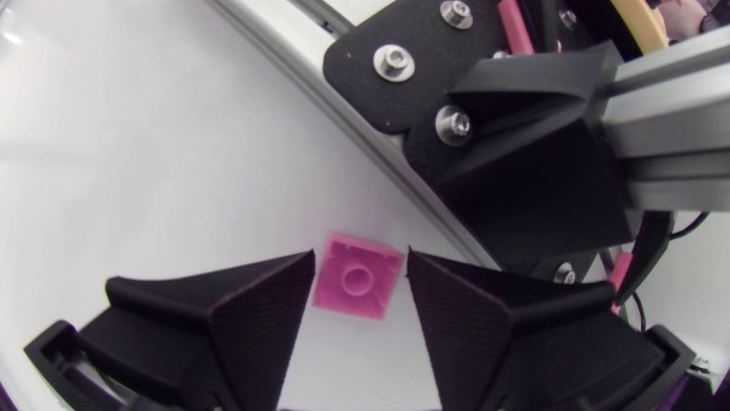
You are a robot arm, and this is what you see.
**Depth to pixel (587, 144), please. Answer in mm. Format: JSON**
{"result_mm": 42}

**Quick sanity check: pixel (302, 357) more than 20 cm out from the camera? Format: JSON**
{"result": false}

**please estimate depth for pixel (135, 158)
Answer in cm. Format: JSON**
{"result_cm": 10.8}

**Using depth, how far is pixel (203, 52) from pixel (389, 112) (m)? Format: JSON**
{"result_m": 0.112}

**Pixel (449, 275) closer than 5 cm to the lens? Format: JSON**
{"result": false}

